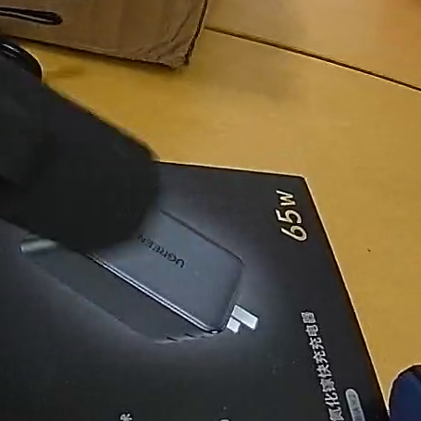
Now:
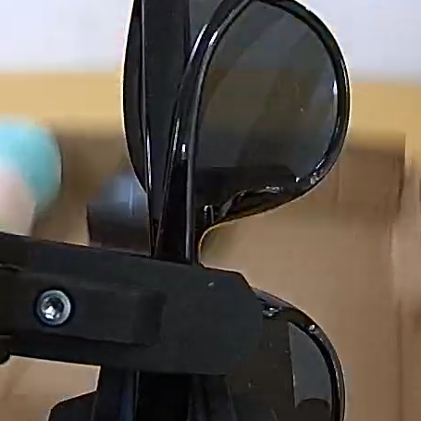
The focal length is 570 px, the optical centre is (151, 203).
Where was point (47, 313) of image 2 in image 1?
moved
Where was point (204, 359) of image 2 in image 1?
moved
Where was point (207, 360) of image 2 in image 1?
moved
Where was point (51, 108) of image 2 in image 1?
out of view
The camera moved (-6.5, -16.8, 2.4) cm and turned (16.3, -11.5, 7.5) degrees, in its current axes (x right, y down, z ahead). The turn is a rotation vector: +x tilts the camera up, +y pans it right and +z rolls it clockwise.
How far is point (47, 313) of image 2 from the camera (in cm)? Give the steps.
Same point in image 1: it moved, so can't triangulate
Depth ≈ 7.1 cm
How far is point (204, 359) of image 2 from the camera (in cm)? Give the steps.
Same point in image 1: it moved, so can't triangulate
Depth ≈ 8.4 cm
